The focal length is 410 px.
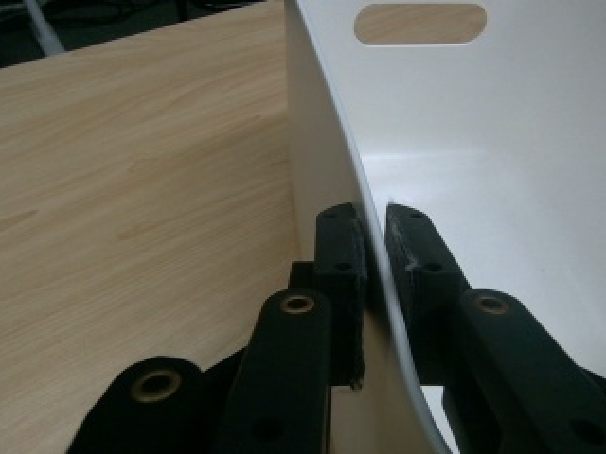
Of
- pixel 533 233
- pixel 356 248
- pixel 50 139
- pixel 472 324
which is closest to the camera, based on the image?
pixel 472 324

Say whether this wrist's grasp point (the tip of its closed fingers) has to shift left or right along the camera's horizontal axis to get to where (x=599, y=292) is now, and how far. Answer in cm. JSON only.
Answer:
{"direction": "right", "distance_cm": 15.9}

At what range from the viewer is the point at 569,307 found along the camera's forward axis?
9.11 inches

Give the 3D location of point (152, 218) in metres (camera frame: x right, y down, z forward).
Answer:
(-0.099, -0.006, 0.279)

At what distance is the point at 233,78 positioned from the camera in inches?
15.26

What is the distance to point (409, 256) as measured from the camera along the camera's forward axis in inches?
3.11

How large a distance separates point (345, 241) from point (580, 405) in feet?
0.165

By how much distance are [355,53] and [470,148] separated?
11.6 cm

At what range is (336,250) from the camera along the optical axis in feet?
0.276

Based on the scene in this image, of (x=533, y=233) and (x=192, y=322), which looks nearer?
(x=192, y=322)

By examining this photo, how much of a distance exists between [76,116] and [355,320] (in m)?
0.352

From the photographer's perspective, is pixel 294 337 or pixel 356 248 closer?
pixel 294 337

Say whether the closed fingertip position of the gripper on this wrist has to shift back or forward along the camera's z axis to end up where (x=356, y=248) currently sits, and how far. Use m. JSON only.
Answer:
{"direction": "back", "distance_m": 0.028}

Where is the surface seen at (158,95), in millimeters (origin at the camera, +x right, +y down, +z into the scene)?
(-126, -115, 369)

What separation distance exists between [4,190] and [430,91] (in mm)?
303

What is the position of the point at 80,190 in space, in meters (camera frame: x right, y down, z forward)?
(-0.154, -0.026, 0.296)

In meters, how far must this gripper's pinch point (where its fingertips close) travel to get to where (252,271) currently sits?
0.149

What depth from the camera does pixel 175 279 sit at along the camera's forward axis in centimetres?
24.9

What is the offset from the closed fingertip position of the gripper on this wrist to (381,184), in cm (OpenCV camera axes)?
(3.9, -3.8, 18.0)

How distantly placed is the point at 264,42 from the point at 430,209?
271 millimetres

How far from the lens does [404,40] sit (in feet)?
1.451

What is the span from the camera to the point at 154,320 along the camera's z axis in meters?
0.232

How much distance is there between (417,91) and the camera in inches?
11.16

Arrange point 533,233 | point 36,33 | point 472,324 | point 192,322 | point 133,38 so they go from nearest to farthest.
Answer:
point 472,324 → point 192,322 → point 533,233 → point 133,38 → point 36,33

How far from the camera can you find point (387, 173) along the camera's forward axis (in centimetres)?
29.8

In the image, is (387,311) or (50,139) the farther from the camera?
(50,139)

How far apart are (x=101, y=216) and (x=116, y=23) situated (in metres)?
1.780
